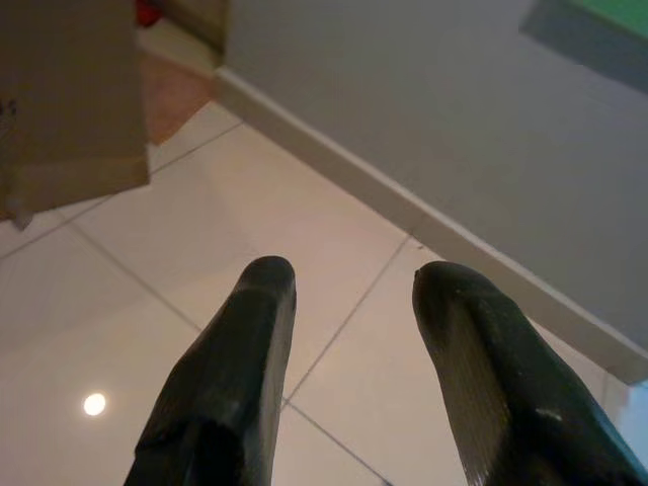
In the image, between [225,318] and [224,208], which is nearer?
[225,318]

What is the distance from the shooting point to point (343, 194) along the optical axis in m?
1.02

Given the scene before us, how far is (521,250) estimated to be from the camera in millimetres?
944

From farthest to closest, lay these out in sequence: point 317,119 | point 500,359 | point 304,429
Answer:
1. point 317,119
2. point 304,429
3. point 500,359

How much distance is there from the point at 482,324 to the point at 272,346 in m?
0.04

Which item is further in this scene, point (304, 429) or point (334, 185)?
point (334, 185)

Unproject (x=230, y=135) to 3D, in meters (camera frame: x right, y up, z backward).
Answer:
(-0.235, 0.259, -0.998)

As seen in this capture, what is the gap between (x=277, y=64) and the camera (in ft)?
3.21

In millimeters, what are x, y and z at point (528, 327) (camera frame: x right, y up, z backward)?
(33, -14, -68)

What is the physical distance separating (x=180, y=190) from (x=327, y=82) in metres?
0.41

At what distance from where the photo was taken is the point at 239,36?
38.93 inches

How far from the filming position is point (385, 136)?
94.5 centimetres

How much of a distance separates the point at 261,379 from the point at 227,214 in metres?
0.85

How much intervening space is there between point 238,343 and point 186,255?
82.2cm

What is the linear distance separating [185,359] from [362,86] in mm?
916

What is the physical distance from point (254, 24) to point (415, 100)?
1.366 feet

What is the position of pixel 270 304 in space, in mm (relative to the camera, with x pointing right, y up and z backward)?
(-10, -11, -73)

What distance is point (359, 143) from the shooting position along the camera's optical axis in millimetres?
991

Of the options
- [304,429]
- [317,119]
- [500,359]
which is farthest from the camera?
[317,119]

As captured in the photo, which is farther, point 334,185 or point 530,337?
point 334,185

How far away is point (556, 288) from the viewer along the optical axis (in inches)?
37.64

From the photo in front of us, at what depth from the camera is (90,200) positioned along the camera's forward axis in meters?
0.86

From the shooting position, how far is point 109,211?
0.85 m
